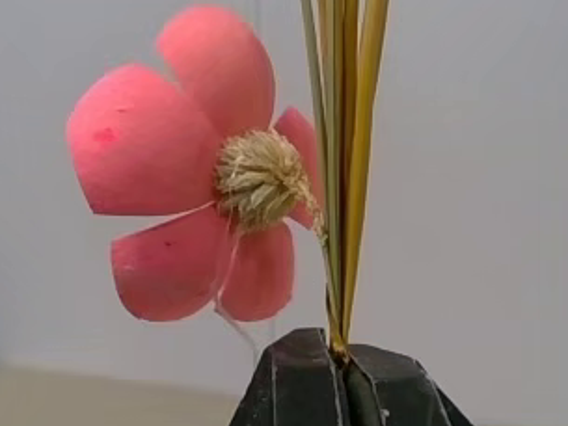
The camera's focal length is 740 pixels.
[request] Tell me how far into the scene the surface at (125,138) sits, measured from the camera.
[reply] 10.9 centimeters
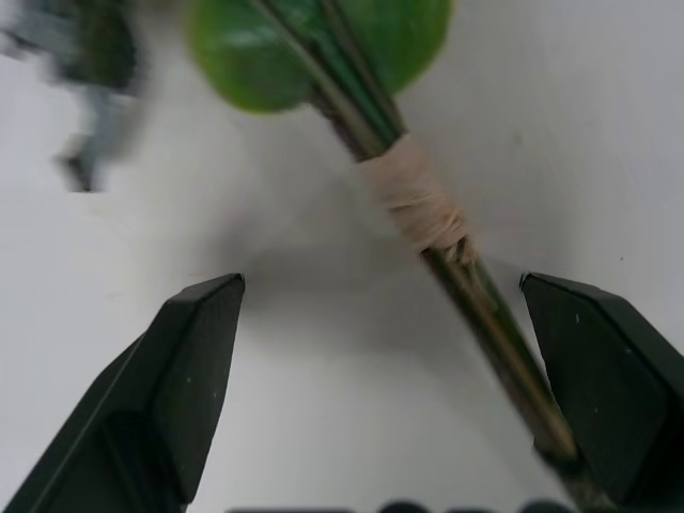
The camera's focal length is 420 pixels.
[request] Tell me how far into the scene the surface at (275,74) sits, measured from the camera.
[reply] 8.1 centimeters
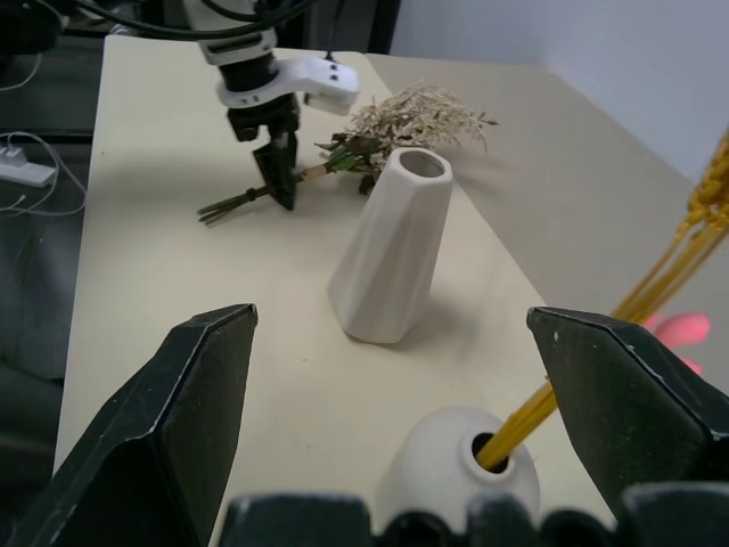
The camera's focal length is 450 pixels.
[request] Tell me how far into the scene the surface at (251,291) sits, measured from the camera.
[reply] 36.6 centimeters
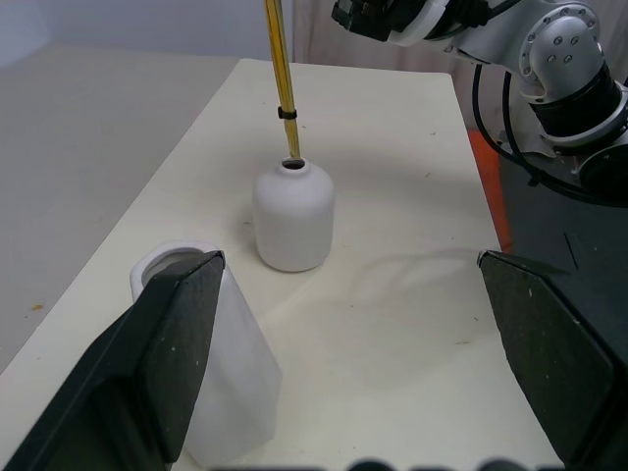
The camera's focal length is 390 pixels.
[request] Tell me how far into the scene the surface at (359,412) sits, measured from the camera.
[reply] 25.2 centimeters
